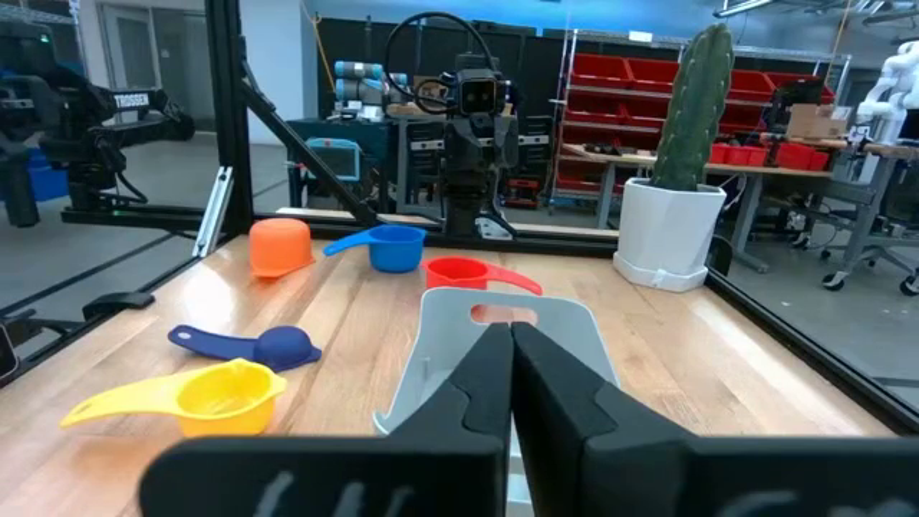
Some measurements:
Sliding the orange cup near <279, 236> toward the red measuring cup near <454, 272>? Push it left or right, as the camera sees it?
Right.
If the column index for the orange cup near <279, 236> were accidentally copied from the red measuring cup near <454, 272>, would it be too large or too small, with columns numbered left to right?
Too large.
